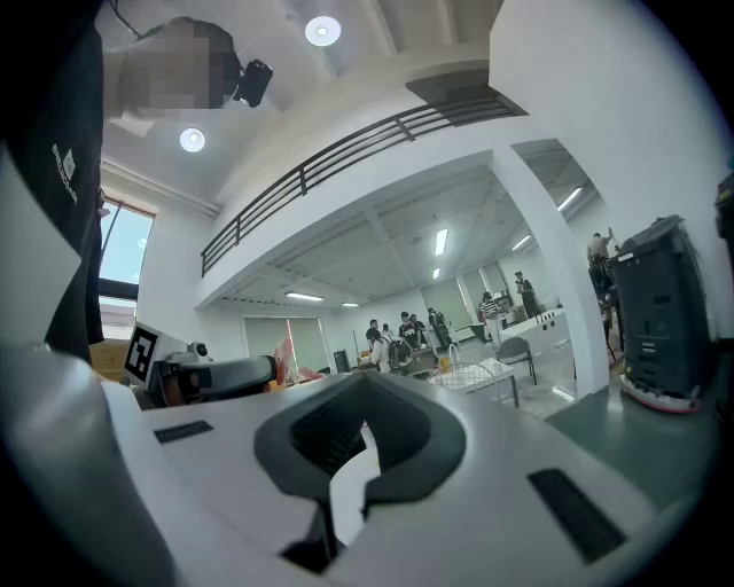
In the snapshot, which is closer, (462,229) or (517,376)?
(517,376)

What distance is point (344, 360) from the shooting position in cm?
516.6

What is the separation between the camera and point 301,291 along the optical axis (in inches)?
164.21

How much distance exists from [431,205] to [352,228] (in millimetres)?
1201

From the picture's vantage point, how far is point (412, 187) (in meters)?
1.55

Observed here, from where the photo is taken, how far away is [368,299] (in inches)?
219.66

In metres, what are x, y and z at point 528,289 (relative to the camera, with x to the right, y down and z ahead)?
(4.278, -0.004, 3.674)

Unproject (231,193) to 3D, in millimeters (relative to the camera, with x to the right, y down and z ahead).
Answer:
(-3073, -2163, 2979)

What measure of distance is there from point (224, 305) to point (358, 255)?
3.28m

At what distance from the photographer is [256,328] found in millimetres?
3989

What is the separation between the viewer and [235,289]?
9.982 ft

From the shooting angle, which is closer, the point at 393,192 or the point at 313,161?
the point at 393,192

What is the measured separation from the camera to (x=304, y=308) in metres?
5.75

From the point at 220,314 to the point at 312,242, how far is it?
290.9 centimetres

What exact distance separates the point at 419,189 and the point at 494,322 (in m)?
3.54

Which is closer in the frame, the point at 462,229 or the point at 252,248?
the point at 252,248

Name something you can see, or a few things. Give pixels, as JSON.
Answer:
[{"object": "pillar", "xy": [559, 287]}]

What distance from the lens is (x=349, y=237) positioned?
2.58m
